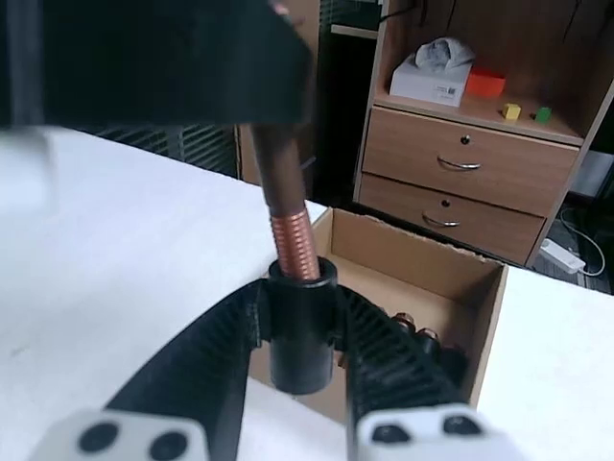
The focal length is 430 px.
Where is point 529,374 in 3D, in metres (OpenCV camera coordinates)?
(0.158, 0.106, 0.320)

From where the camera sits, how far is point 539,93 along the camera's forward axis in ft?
4.050

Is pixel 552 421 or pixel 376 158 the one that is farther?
pixel 376 158

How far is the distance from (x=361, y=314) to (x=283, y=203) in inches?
1.45

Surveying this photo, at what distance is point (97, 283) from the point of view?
1.180 feet

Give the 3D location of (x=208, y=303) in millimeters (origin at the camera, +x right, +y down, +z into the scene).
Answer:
(-87, 59, 352)

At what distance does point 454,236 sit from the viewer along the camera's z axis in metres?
1.256

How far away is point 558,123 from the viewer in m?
1.075

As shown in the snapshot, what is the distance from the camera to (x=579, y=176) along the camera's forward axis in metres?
1.853

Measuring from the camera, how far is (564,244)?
1696mm

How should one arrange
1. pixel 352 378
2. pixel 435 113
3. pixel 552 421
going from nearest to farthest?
pixel 352 378 → pixel 552 421 → pixel 435 113

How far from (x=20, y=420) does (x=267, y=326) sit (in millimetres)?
226

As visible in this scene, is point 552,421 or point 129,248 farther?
point 129,248

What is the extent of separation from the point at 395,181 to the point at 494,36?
482 mm

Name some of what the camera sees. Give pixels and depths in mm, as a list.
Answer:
- smooth black sleeve (302,350): 129 mm

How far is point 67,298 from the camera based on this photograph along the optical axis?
34.3 centimetres

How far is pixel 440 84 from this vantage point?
1116 mm

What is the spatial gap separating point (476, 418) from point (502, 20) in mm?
1346
